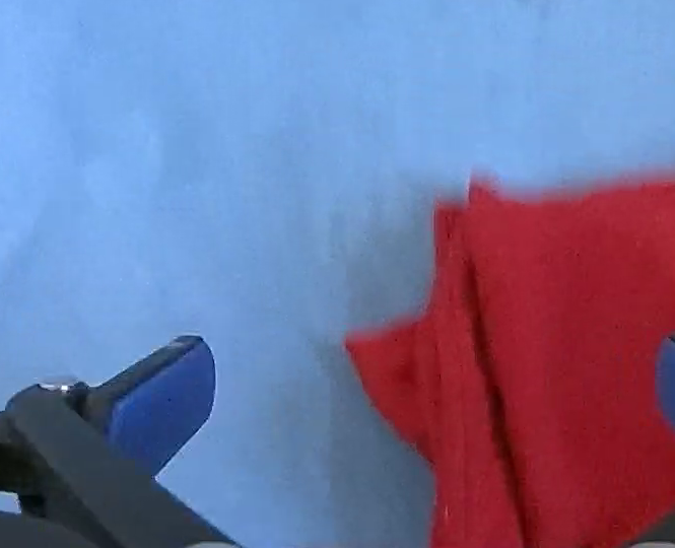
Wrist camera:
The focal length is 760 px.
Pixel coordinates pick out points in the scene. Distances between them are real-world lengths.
1. The point at (212, 183) to the point at (405, 91), how far? Reply in plain English.
That's roughly 10.9 centimetres.
2. Can you tell how far the point at (398, 18) is from the camera? Reply in plain English.
Around 41.1 centimetres.
3. how far is it the point at (398, 18) to the point at (103, 348)
Reply in plain English.
The distance is about 25.3 centimetres.
4. Depth reading at the point at (103, 348)? Reply in plain English.
27.1 centimetres from the camera.
5. Of the point at (485, 296) and the point at (152, 142), which is a longer way from the camera? Reply in plain English.
The point at (152, 142) sits farther back.
6. How far away does the point at (571, 516) sit from the point where this was shot? Reply in plain English.
The point at (571, 516) sits about 21.6 centimetres away.
7. Tell me the distance between the camera and the point at (405, 91). Reply in plain English.
Maybe 36.5 centimetres.
